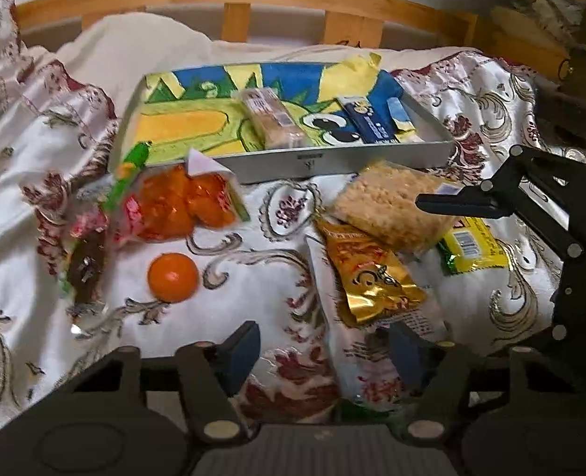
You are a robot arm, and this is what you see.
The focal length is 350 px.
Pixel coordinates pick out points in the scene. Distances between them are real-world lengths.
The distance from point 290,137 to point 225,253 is 13.9 cm.
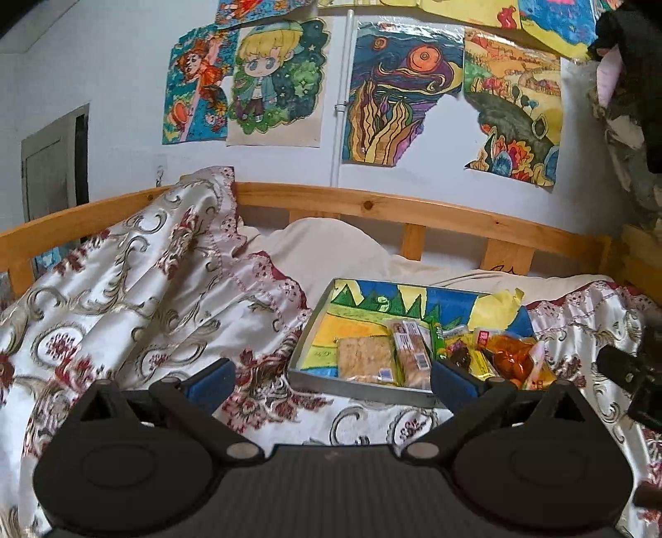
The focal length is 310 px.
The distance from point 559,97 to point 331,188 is 62.6 cm.
